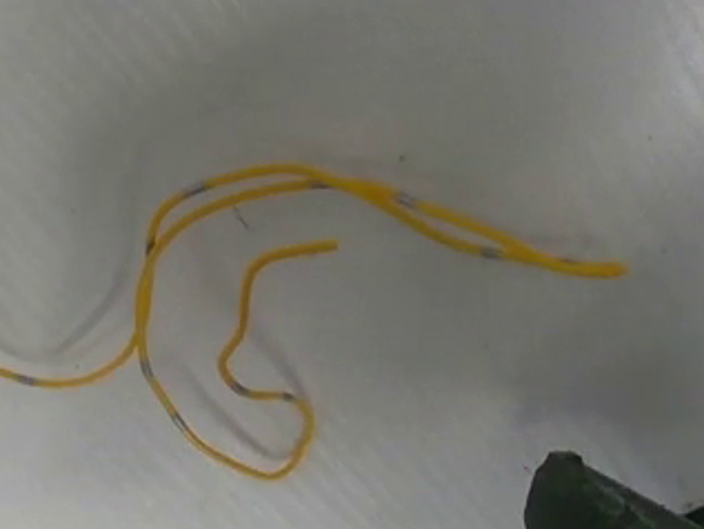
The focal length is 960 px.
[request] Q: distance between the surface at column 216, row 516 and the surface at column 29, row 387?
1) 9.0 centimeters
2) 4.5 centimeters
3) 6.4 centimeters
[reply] 2
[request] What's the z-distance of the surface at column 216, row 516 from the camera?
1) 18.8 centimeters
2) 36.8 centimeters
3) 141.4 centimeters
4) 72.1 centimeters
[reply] 1
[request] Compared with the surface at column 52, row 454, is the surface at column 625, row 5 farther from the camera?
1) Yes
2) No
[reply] 2
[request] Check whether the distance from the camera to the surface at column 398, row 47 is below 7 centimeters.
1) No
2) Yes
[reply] 1
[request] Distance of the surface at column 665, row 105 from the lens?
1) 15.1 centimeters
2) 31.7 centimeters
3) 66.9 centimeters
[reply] 1
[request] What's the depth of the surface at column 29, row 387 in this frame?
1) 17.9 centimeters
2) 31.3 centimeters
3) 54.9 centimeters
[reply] 1
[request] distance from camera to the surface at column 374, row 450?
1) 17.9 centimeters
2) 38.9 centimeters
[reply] 1
